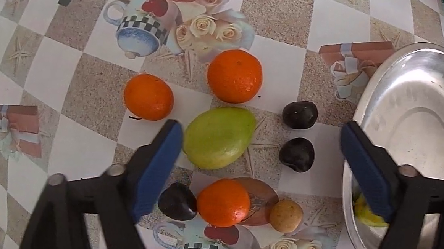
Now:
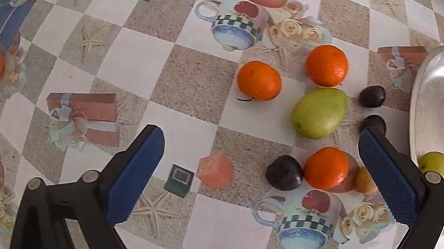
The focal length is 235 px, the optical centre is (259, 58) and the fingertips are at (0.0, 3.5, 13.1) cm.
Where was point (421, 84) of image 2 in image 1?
[377, 94]
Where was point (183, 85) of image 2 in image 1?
[87, 97]
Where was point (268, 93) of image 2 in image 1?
[154, 113]
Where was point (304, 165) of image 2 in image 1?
[197, 197]
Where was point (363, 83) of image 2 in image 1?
[292, 95]
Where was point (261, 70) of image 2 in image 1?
[143, 87]
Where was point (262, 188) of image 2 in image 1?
[158, 213]
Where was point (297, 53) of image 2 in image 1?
[206, 58]
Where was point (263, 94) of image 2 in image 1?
[146, 115]
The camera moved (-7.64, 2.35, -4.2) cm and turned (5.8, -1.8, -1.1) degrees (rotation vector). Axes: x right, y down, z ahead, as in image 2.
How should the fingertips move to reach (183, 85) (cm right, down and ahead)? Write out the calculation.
Same point in image 1: (87, 97)
Lens distortion: too large to triangulate
Depth by eye ≈ 20.3 cm
Right of the camera ≈ -6.9 cm
Down from the camera ≈ 2.4 cm
From the fingertips = (right, down, depth) - fingertips = (-6.9, 2.4, 20.3) - (0.0, 3.5, 13.1) = (-6.9, -1.1, 7.2) cm
Would the fingertips close on that exact spot? no
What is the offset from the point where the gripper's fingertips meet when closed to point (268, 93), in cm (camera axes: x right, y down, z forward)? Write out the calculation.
Same point in image 1: (154, 113)
Lens distortion: too large to triangulate
Depth by eye ≈ 18.3 cm
Right of the camera = (x - centre x) * depth / focal length = (268 - 259) * 18.3 / 235 = 0.7 cm
Down from the camera = (y - centre y) * depth / focal length = (93 - 58) * 18.3 / 235 = 2.7 cm
From the fingertips = (right, down, depth) - fingertips = (0.7, 2.7, 18.3) - (0.0, 3.5, 13.1) = (0.7, -0.8, 5.2) cm
Would the fingertips close on that exact spot? no
